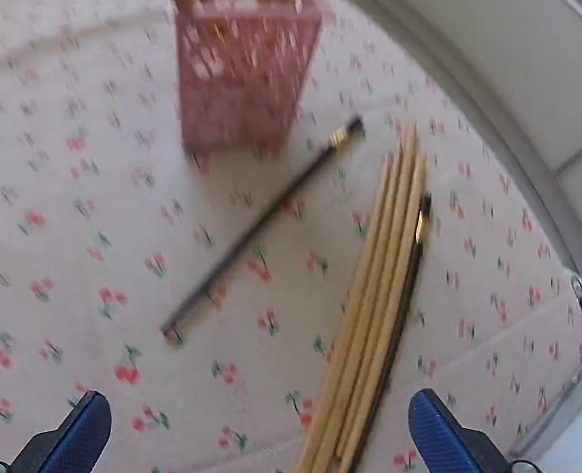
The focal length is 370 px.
More than 40 centimeters between the camera and the pink lattice holder at column 244, row 72? (yes/no)
No.

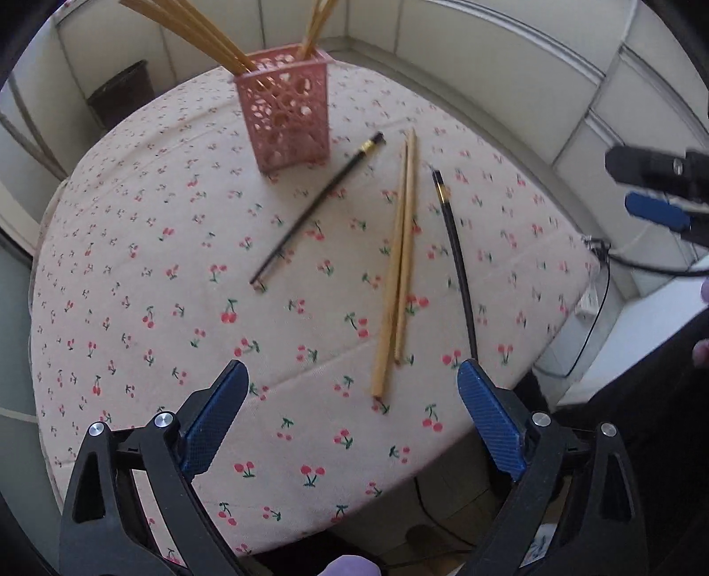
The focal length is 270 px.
More than 9 centimeters between the camera and the pink perforated holder at column 283, row 120? (yes/no)
Yes.

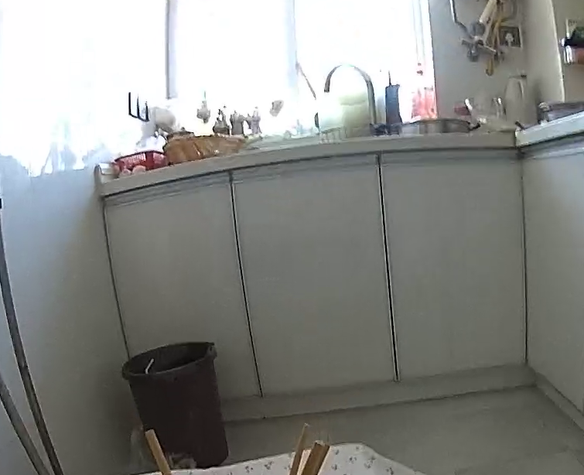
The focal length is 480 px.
More than 80 centimeters between the camera and the surface at column 293, row 272? (yes/no)
Yes.

